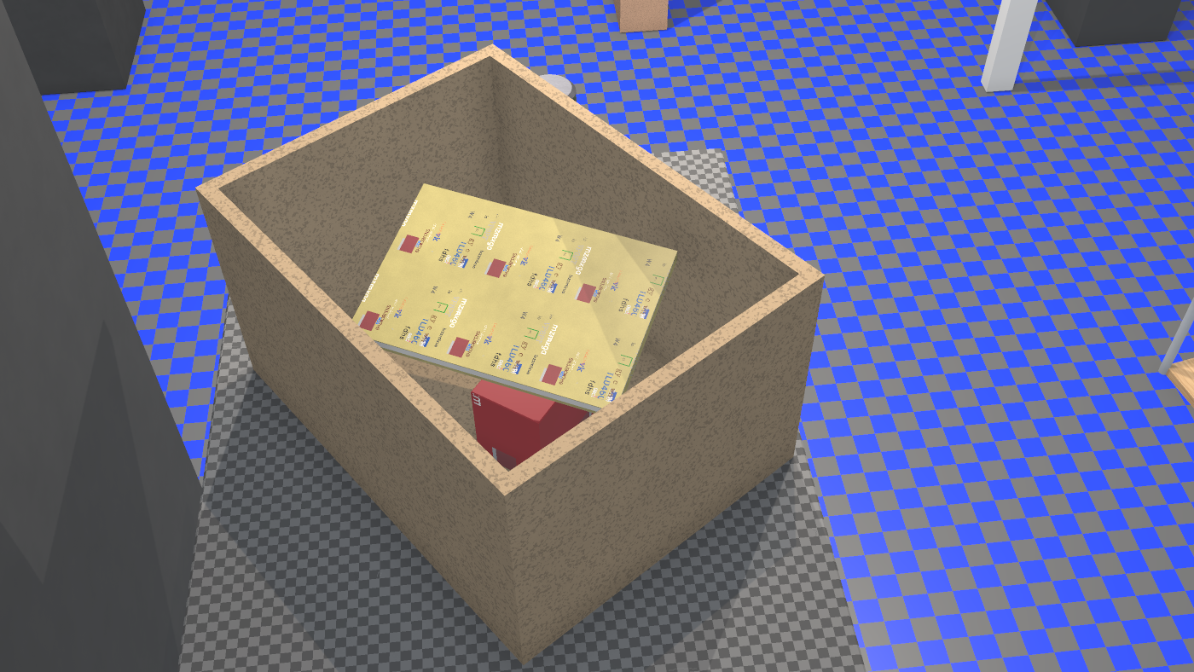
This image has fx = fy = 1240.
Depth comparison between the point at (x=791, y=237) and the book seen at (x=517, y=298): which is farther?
the point at (x=791, y=237)
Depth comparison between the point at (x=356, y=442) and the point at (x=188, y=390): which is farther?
the point at (x=188, y=390)
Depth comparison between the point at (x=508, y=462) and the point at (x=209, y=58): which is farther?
the point at (x=209, y=58)
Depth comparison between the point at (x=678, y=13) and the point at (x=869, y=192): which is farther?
the point at (x=678, y=13)
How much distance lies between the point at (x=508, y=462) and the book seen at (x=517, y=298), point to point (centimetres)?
about 16 cm
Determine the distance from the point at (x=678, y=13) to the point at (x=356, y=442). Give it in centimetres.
about 234 cm
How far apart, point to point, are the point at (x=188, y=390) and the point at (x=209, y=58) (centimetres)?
about 107 cm
